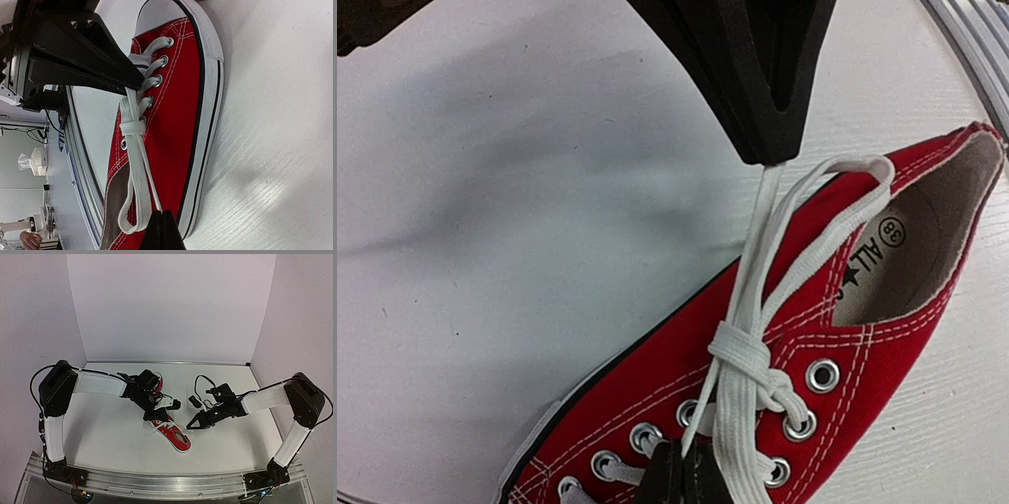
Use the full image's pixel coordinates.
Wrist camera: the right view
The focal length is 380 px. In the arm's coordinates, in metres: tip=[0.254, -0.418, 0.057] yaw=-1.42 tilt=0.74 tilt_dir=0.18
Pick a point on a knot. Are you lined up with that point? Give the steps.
Knot: pixel (741, 352)
Where the gripper would land if lowered straight down: (691, 426)
Gap right in the picture ≈ 0.013 m
Gap up in the picture ≈ 0.027 m
Picture right, in the arm's axes = (cos(yaw), sin(yaw)) = (cos(-1.42), sin(-1.42)) = (0.150, -0.989)
Picture up, in the arm's axes = (-sin(yaw), cos(yaw)) = (0.989, 0.150)
Move = gap right · picture right + gap up · picture up = 0.013 · (0.150, -0.989) + 0.027 · (0.989, 0.150) = (0.029, -0.009) m
New position = tip + move = (0.254, -0.418) + (0.029, -0.009) = (0.283, -0.427) m
Length of the move = √(0.029² + (-0.009)²) = 0.030 m
Lined up (within 0.02 m)? 0.030 ≥ 0.02, so no
